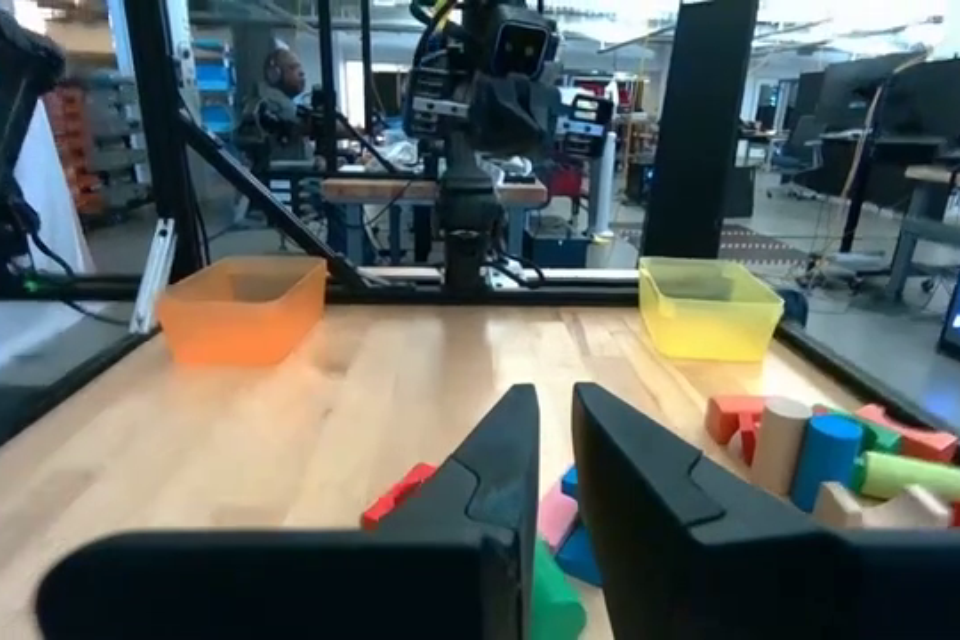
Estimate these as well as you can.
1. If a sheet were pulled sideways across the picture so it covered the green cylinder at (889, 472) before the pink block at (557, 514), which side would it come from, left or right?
right
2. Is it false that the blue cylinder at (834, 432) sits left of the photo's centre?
yes
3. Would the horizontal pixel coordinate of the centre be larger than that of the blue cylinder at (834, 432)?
no
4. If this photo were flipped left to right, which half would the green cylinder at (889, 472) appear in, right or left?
left
